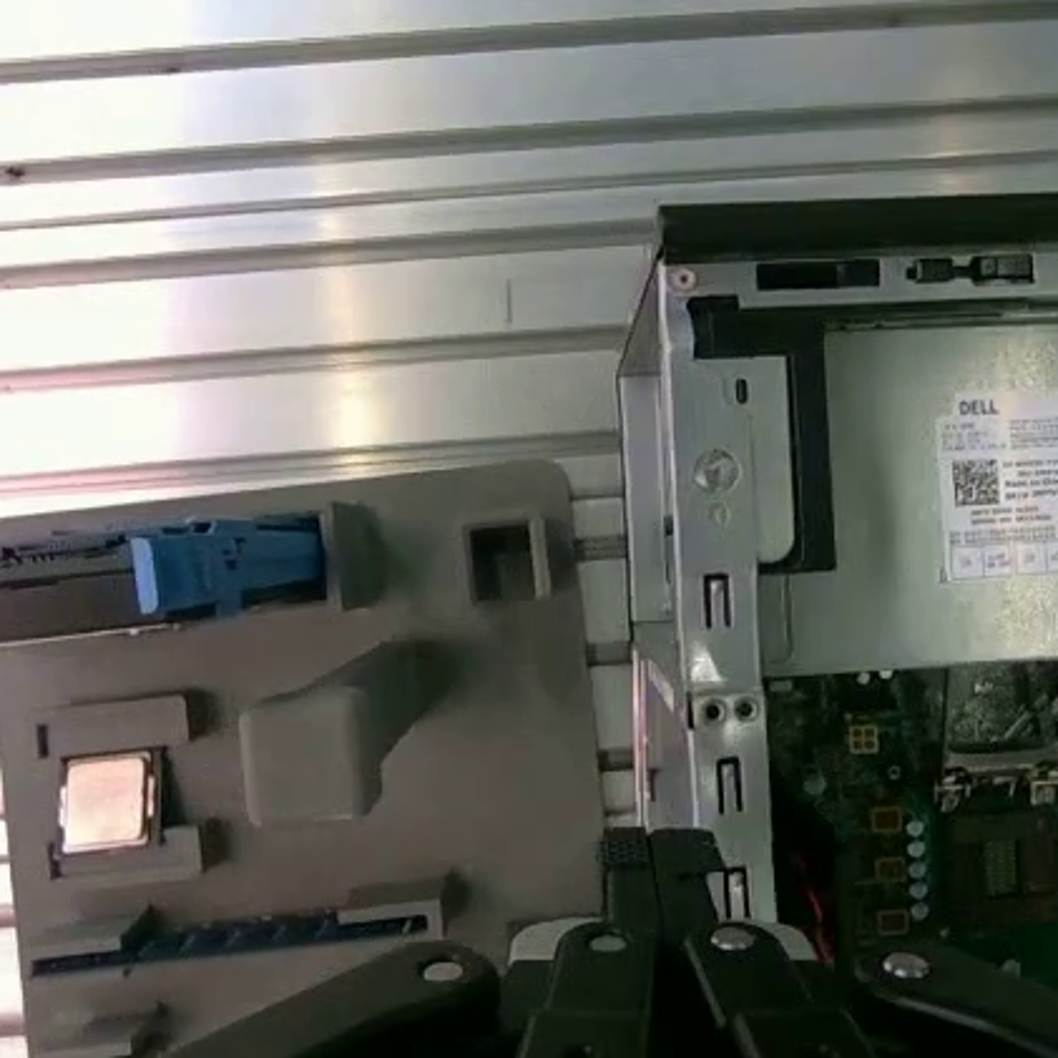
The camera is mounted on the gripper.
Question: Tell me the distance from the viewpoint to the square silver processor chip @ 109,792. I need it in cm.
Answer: Roughly 35.4 centimetres from the viewpoint.

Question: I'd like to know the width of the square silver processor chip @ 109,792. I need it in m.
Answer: Just about 0.034 metres.

